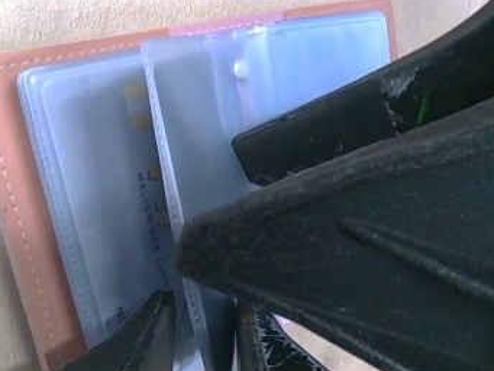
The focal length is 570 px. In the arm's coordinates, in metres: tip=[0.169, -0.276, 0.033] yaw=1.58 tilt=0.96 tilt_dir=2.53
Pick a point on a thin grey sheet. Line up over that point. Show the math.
Thin grey sheet: pixel (218, 370)
Going straight down, the gripper lands at: (205, 302)
Offset right in the picture: about -0.001 m
Offset up in the picture: about -0.016 m
Picture right, in the arm's axes = (cos(yaw), sin(yaw)) = (cos(1.58), sin(1.58)) = (-0.009, 1.000)
Picture up, in the arm's axes = (-sin(yaw), cos(yaw)) = (-1.000, -0.009)
Move = offset right * picture right + offset up * picture up = -0.001 * (-0.009, 1.000) + (-0.016) * (-1.000, -0.009) = (0.016, -0.001) m
Goal = tip + move = (0.169, -0.276) + (0.016, -0.001) = (0.185, -0.277) m
Length of the move = sqrt(0.016^2 + (-0.001)^2) = 0.016 m
Lined up before the move (within 0.02 m)? 0.016 < 0.02, so yes
